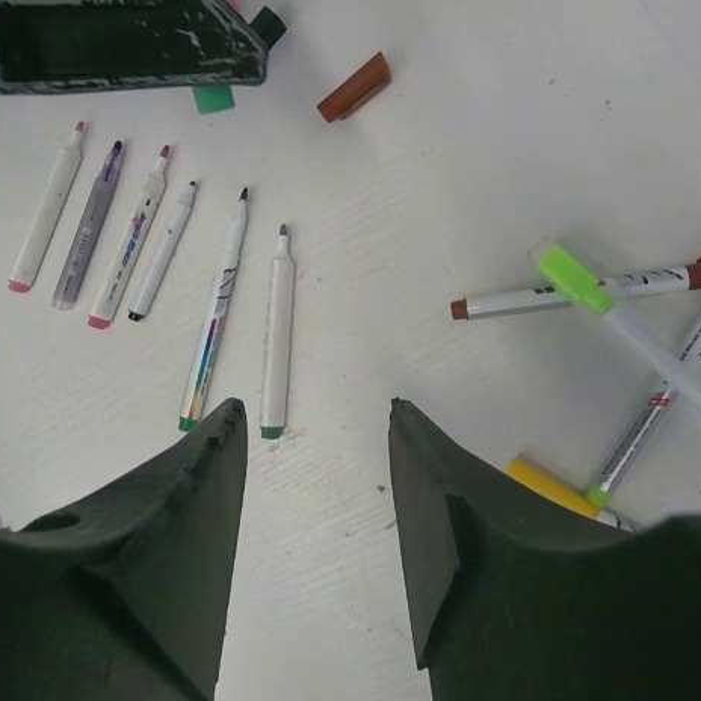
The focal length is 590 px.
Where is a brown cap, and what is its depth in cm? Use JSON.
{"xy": [373, 77], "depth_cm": 29.2}
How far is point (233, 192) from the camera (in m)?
0.32
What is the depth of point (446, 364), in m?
0.28
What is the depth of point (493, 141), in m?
0.28
